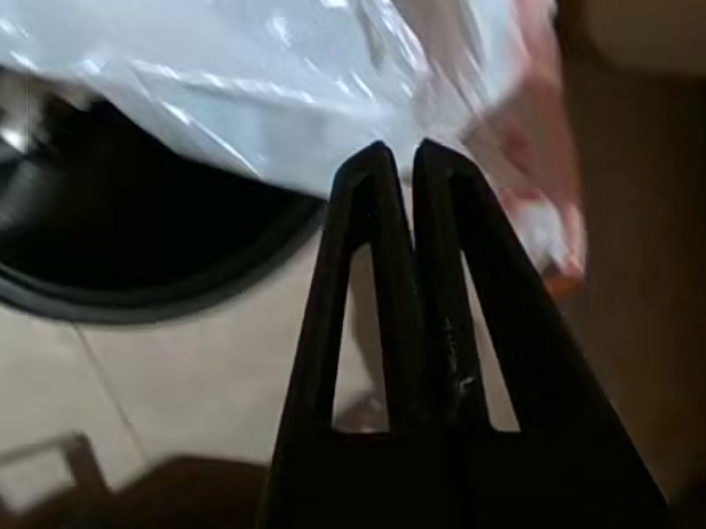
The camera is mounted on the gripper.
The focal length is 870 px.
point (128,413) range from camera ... 690 mm
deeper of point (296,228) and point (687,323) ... point (687,323)
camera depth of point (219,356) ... 739 mm
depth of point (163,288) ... 368 mm
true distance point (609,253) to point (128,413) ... 685 mm
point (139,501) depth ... 715 mm
